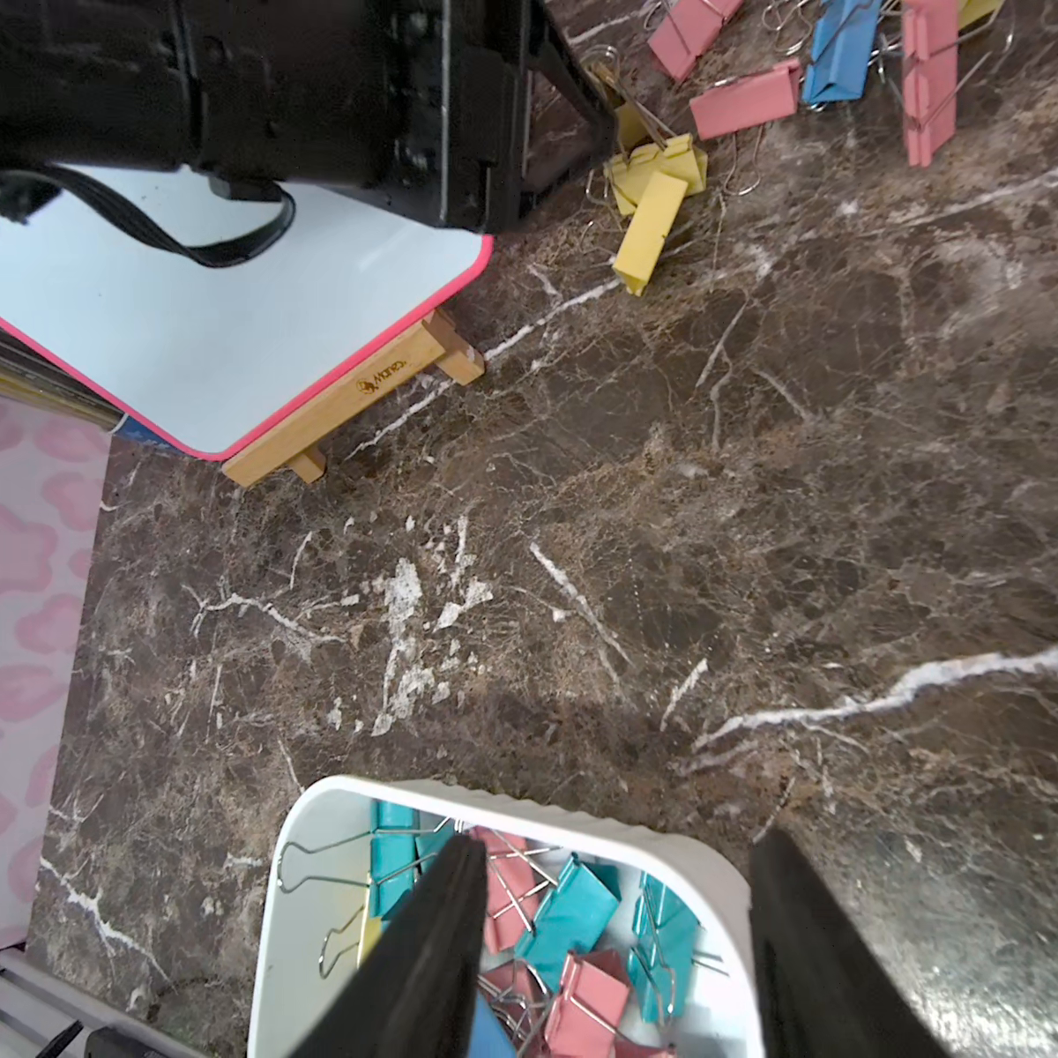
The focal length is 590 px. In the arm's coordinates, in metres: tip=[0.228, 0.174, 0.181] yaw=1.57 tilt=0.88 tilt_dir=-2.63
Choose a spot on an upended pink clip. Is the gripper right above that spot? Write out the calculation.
Upended pink clip: pixel (934, 49)
Where the gripper would land: (830, 776)
Error right in the image ~ 0.071 m
Error up in the image ~ 0.250 m
Image right, in the arm's axes = (cos(yaw), sin(yaw)) = (cos(1.57), sin(1.57)) = (0.001, 1.000)
Image up, in the arm's axes = (-sin(yaw), cos(yaw)) = (-1.000, 0.001)
Move = error right * image right + error up * image up = 0.071 * (0.001, 1.000) + 0.250 * (-1.000, 0.001) = (-0.250, 0.071) m
Target = tip + move = (0.228, 0.174) + (-0.250, 0.071) = (-0.022, 0.245) m
Distance to move = sqrt((-0.250)**2 + 0.071**2) = 0.260 m
Lined up (within 0.02 m)? 0.260 >= 0.02, so no
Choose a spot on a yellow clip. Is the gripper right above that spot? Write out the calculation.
Yellow clip: pixel (663, 196)
Where the gripper would land: (830, 776)
Error right in the image ~ -0.051 m
Error up in the image ~ 0.258 m
Image right, in the arm's axes = (cos(yaw), sin(yaw)) = (cos(1.57), sin(1.57)) = (0.001, 1.000)
Image up, in the arm's axes = (-sin(yaw), cos(yaw)) = (-1.000, 0.001)
Move = error right * image right + error up * image up = -0.051 * (0.001, 1.000) + 0.258 * (-1.000, 0.001) = (-0.258, -0.051) m
Target = tip + move = (0.228, 0.174) + (-0.258, -0.051) = (-0.030, 0.123) m
Distance to move = sqrt((-0.258)**2 + (-0.051)**2) = 0.263 m
Lined up (within 0.02 m)? 0.263 >= 0.02, so no
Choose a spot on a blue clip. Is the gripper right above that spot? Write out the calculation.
Blue clip: pixel (828, 85)
Where the gripper would land: (830, 776)
Error right in the image ~ 0.030 m
Error up in the image ~ 0.287 m
Image right, in the arm's axes = (cos(yaw), sin(yaw)) = (cos(1.57), sin(1.57)) = (0.001, 1.000)
Image up, in the arm's axes = (-sin(yaw), cos(yaw)) = (-1.000, 0.001)
Move = error right * image right + error up * image up = 0.030 * (0.001, 1.000) + 0.287 * (-1.000, 0.001) = (-0.287, 0.030) m
Target = tip + move = (0.228, 0.174) + (-0.287, 0.030) = (-0.059, 0.204) m
Distance to move = sqrt((-0.287)**2 + 0.030**2) = 0.289 m
Lined up (within 0.02 m)? 0.289 >= 0.02, so no
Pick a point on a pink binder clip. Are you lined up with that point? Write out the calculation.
Pink binder clip: pixel (740, 104)
Where the gripper would land: (830, 776)
Error right in the image ~ -0.011 m
Error up in the image ~ 0.298 m
Image right, in the arm's axes = (cos(yaw), sin(yaw)) = (cos(1.57), sin(1.57)) = (0.001, 1.000)
Image up, in the arm's axes = (-sin(yaw), cos(yaw)) = (-1.000, 0.001)
Move = error right * image right + error up * image up = -0.011 * (0.001, 1.000) + 0.298 * (-1.000, 0.001) = (-0.298, -0.011) m
Target = tip + move = (0.228, 0.174) + (-0.298, -0.011) = (-0.070, 0.163) m
Distance to move = sqrt((-0.298)**2 + (-0.011)**2) = 0.298 m
Lined up (within 0.02 m)? 0.298 >= 0.02, so no
